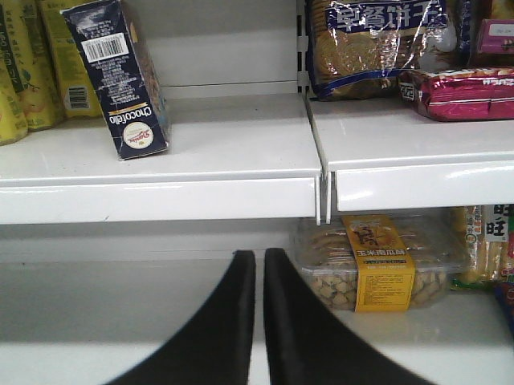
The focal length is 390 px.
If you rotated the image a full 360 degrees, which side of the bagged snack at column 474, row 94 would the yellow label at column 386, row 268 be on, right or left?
Left.

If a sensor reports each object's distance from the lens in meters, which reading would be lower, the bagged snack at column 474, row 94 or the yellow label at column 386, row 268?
The bagged snack.

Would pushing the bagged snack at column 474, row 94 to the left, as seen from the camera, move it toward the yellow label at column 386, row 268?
Yes.

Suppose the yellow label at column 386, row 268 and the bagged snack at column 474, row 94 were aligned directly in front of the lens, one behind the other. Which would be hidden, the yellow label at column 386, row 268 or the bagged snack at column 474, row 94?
The yellow label.

